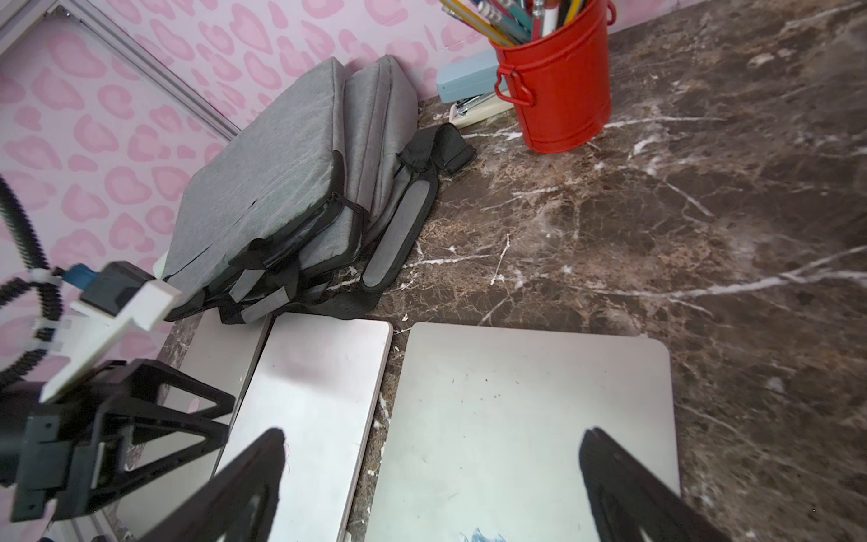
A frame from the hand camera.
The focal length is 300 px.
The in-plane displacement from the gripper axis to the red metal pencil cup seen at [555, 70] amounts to 10.3 cm to the right and 11.6 cm up.
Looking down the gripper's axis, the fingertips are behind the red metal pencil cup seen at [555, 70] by 23.9 cm.
